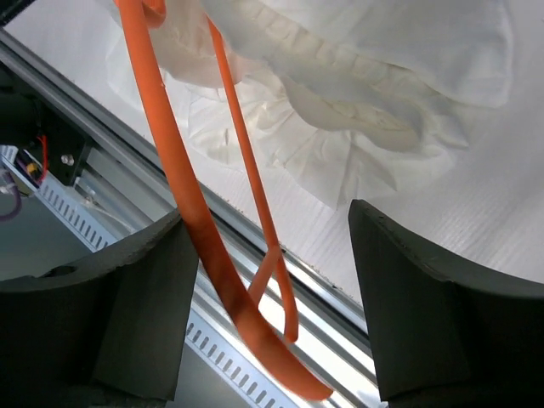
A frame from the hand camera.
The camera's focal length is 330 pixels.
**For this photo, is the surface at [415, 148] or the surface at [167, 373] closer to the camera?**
the surface at [167, 373]

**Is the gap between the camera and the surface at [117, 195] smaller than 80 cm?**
yes

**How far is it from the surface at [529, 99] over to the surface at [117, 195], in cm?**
41.2 cm

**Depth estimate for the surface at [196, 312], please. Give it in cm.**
35.0 cm

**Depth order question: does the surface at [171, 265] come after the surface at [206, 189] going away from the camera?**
no

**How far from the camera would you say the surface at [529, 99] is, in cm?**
24.5 cm

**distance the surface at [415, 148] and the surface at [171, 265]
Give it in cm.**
22.5 cm

